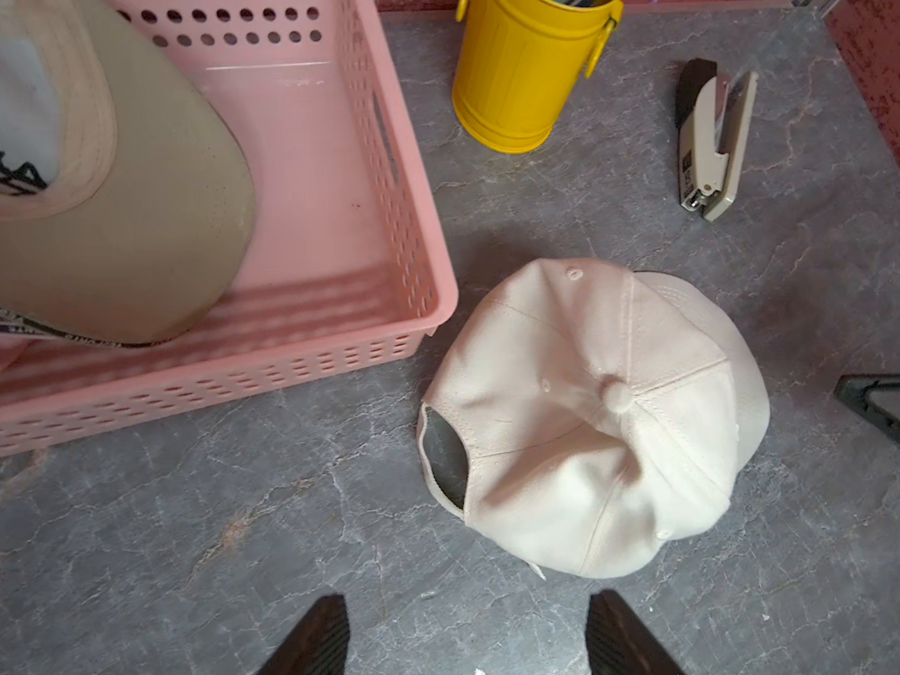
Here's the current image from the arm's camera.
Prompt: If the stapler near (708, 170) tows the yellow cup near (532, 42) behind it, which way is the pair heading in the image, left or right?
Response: right

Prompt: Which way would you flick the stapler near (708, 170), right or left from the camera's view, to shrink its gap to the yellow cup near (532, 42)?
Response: left

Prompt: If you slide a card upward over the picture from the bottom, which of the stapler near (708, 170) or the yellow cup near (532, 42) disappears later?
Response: the yellow cup

